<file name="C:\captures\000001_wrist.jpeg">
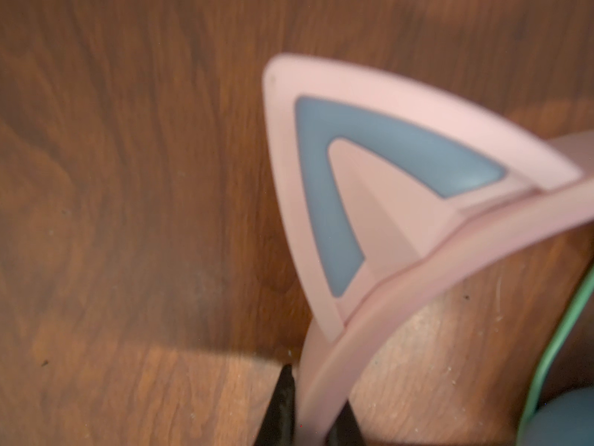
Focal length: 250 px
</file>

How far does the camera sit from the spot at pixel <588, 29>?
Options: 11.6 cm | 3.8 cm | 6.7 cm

6.7 cm

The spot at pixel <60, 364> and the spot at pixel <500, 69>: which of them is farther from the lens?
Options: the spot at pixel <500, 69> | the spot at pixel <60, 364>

the spot at pixel <60, 364>

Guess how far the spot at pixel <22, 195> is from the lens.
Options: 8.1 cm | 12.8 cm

8.1 cm

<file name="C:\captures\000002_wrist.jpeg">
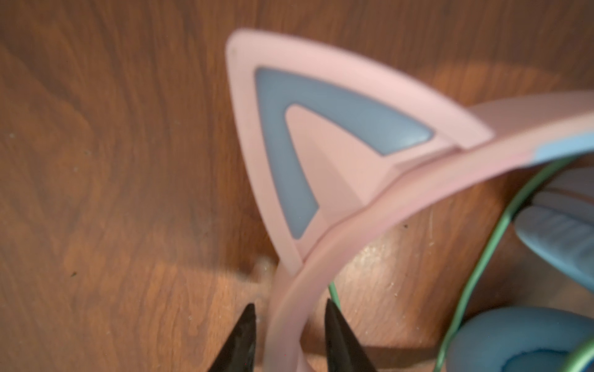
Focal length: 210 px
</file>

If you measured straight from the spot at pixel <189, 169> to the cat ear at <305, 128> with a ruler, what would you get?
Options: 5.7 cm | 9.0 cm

5.7 cm

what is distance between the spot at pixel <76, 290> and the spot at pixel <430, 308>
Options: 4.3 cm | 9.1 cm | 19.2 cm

19.2 cm

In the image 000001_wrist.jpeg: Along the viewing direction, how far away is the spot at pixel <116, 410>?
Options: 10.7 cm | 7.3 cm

10.7 cm

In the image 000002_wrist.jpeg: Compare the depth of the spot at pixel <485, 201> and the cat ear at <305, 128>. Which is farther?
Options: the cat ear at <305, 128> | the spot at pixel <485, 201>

the spot at pixel <485, 201>

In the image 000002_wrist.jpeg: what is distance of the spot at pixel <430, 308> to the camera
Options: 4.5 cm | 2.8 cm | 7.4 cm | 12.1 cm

12.1 cm

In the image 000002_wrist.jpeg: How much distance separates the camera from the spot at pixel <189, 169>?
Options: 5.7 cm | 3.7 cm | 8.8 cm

8.8 cm

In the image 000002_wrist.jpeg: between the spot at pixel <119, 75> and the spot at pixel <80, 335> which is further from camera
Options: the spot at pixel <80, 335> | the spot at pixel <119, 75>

the spot at pixel <80, 335>

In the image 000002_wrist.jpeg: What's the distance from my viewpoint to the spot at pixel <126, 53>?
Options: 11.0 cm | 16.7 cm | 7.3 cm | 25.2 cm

7.3 cm

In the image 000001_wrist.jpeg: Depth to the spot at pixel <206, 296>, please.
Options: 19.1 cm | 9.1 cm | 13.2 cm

9.1 cm

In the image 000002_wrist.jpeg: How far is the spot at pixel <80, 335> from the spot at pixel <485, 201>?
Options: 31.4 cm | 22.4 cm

22.4 cm

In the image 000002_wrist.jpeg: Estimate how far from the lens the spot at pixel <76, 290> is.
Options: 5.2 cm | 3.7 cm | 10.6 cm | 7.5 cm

10.6 cm

